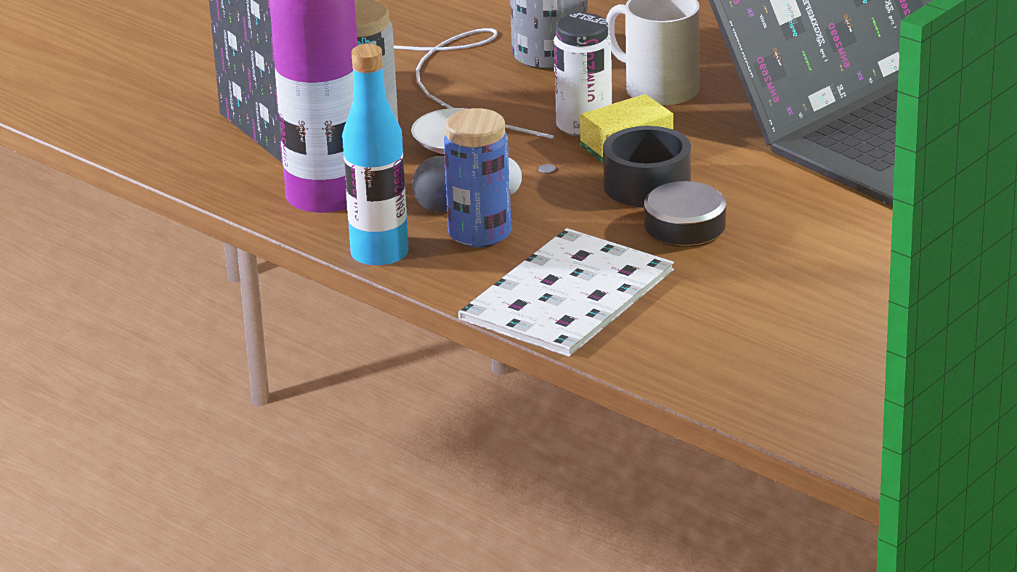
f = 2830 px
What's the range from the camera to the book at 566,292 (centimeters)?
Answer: The book at 566,292 sits about 284 centimeters away.
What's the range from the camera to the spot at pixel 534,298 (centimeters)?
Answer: The spot at pixel 534,298 sits about 283 centimeters away.
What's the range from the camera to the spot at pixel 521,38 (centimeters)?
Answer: The spot at pixel 521,38 sits about 327 centimeters away.
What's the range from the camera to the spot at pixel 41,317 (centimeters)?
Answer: The spot at pixel 41,317 sits about 463 centimeters away.
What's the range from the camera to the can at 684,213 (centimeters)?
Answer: The can at 684,213 sits about 291 centimeters away.
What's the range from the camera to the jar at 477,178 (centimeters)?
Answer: The jar at 477,178 sits about 289 centimeters away.
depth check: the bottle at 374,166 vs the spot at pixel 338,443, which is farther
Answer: Looks like the spot at pixel 338,443.
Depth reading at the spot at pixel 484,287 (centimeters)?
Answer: The depth is 287 centimeters.
